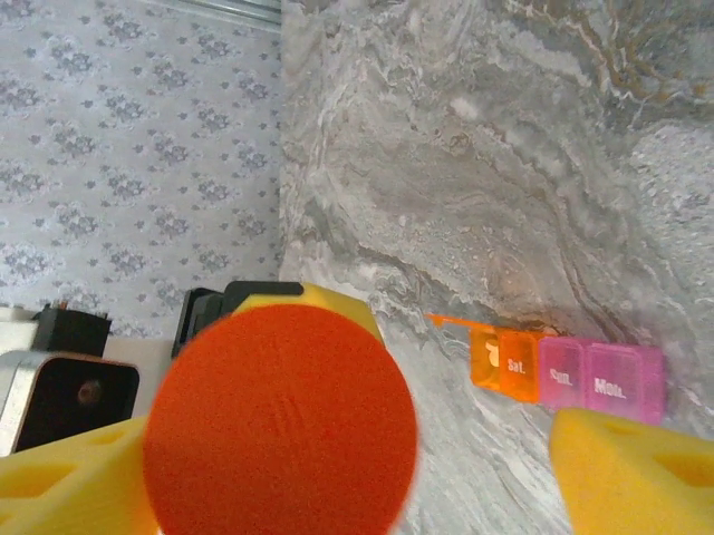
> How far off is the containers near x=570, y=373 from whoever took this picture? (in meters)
0.225 m
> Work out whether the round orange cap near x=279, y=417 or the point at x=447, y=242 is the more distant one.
The point at x=447, y=242
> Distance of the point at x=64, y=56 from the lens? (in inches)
24.0 in
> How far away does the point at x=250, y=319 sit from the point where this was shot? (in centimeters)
8.1 cm
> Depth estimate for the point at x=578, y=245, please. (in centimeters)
24.5 cm
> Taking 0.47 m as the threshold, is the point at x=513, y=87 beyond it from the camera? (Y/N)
N
